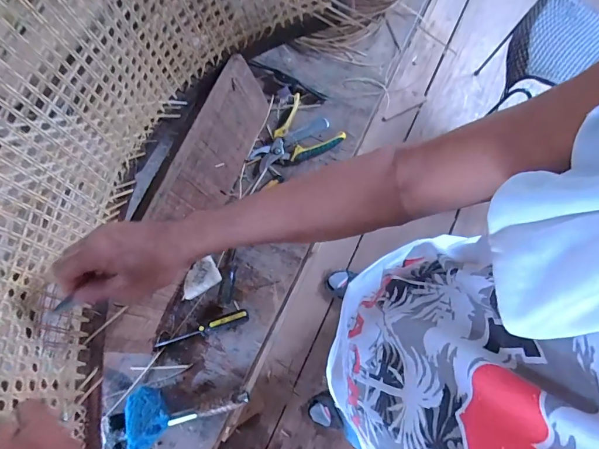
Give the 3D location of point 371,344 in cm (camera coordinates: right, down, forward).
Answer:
(7.3, 12.1, 36.4)

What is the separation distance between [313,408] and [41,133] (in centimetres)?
114.0

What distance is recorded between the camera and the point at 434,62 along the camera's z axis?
151.7 centimetres

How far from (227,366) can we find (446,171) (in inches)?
19.52

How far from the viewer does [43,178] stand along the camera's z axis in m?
0.413

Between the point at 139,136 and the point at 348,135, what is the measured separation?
386 millimetres

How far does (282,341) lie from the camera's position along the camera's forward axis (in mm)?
1310

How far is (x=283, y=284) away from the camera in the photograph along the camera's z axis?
654 millimetres

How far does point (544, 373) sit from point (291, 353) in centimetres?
117.1

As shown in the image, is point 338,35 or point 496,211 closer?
point 496,211

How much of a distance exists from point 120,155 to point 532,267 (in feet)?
1.777

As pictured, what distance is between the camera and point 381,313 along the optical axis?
0.371 m

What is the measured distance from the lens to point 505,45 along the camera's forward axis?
1.463m

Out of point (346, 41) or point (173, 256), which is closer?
point (173, 256)

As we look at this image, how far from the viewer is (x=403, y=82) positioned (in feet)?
4.586

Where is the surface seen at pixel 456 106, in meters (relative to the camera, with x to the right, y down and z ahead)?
(0.650, -0.490, 1.496)

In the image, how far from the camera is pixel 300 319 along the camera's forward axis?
1338 mm

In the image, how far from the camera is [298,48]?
2.582ft

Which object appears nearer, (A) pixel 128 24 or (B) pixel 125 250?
(B) pixel 125 250

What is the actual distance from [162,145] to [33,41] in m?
0.352

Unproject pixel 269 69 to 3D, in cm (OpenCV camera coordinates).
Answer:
(-6.4, -32.9, 76.9)

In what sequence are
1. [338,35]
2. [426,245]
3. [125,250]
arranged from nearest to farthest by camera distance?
[125,250] < [426,245] < [338,35]

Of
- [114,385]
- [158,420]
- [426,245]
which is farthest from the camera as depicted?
[114,385]
